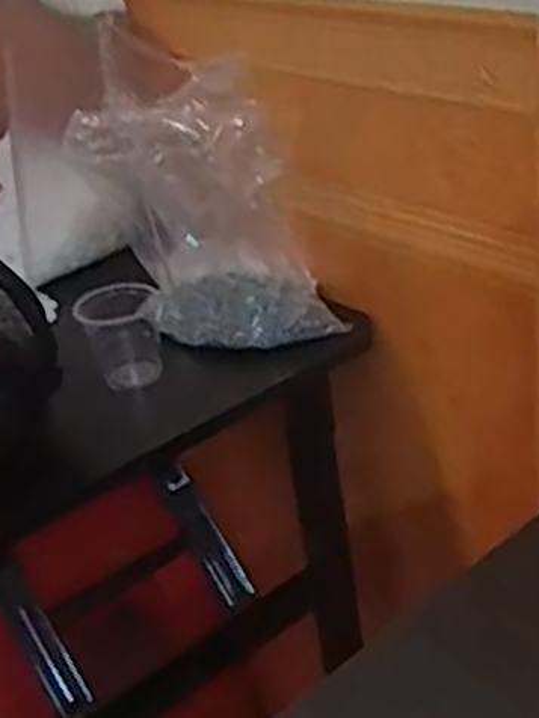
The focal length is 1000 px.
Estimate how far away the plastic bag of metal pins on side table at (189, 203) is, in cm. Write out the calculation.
Opposite edges: (198, 66), (309, 340)
True size ~ 23.5 cm
Size in pixels = sqrt((309 - 198)**2 + (340 - 66)**2) = 296 px
Depth = focal length * true size / size in pixels = 1000 * 23.5 / 296 = 79.4 cm
